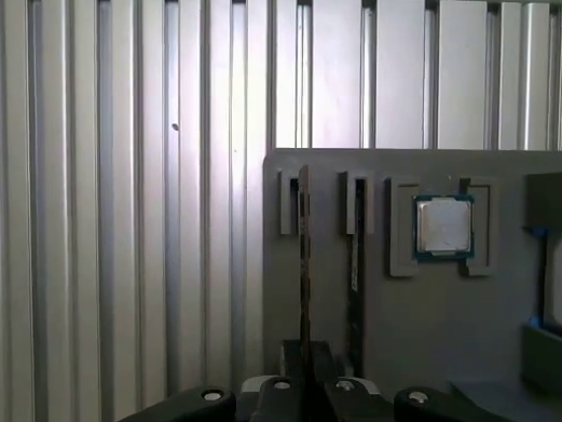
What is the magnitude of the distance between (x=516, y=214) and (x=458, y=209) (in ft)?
0.140

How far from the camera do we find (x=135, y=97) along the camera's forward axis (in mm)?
252

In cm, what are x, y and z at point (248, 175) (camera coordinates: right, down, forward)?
(-2.0, -2.1, 25.7)

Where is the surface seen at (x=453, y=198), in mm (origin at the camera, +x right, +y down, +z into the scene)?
(99, -7, 246)

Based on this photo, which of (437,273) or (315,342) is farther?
(437,273)

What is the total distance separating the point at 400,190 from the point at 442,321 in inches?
3.33

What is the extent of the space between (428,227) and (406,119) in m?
0.068

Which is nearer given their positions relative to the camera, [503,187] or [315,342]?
[315,342]

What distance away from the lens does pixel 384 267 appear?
25.4 cm

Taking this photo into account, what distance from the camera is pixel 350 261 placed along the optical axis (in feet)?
0.827

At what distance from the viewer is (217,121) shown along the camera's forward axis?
0.255 metres

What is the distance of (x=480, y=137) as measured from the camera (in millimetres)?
265

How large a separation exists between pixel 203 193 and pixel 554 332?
222mm

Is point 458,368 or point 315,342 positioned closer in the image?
point 315,342

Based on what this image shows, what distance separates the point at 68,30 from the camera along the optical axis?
249mm

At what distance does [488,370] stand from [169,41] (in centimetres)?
27.8

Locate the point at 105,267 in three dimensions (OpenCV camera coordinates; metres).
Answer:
(-0.106, 0.034, 0.253)

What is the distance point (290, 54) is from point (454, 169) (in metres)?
0.120

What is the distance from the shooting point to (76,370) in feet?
0.826

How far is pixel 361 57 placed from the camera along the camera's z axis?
0.856 ft

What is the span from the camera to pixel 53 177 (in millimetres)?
249
